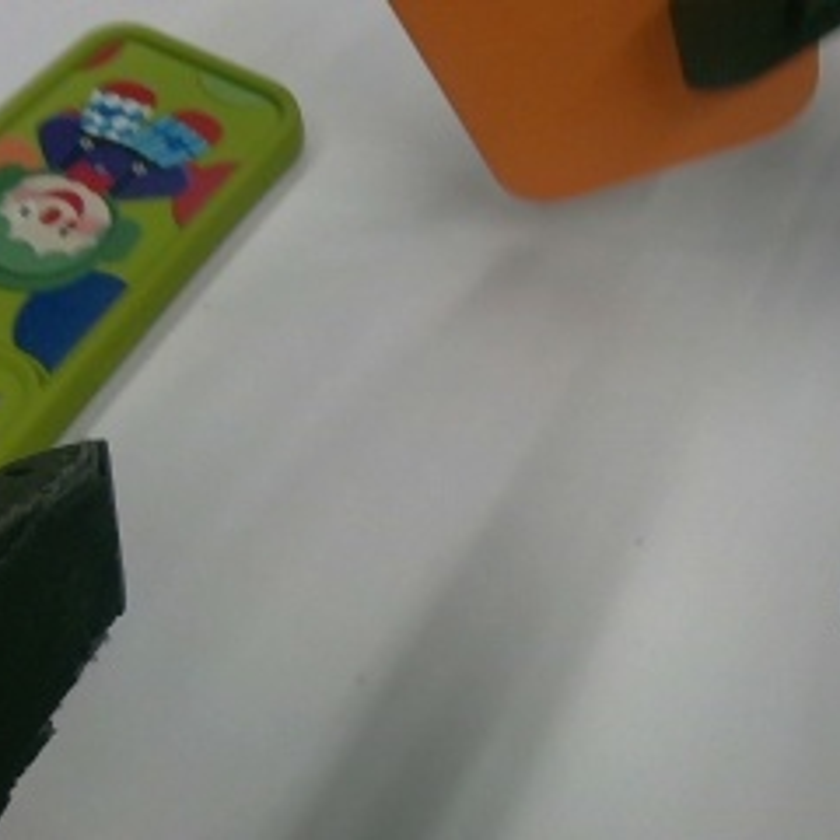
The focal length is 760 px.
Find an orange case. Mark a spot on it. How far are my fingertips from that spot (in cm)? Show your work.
Where the fingertips would meet: at (481, 470), depth ≈ 11.4 cm
Orange case: at (582, 113), depth ≈ 16.8 cm
Forward = object depth - fingertip depth = 16.8 - 11.4 = 5.4 cm
Right of the fingertips ≈ 2.7 cm
Down from the fingertips ≈ -7.6 cm
Total distance = √(forward² + right² + down²) = √(5.4² + 2.7² + (-7.6)²) = 9.7 cm
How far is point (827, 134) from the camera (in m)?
0.254
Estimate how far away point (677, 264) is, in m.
0.224
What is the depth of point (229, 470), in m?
0.183
